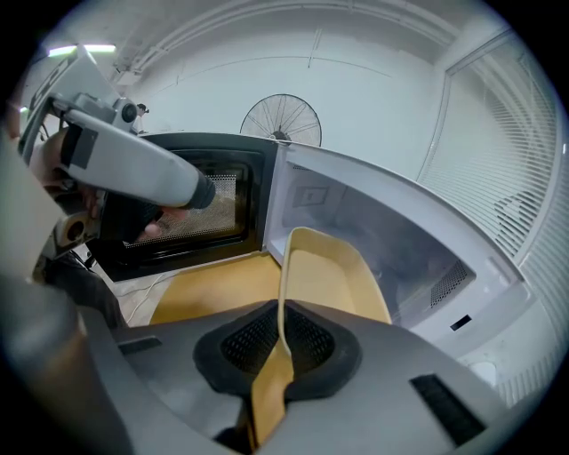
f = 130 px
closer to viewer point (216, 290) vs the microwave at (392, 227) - point (216, 290)
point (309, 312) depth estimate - 8.4 centimetres
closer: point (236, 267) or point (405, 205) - point (405, 205)
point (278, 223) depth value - 29.0 centimetres
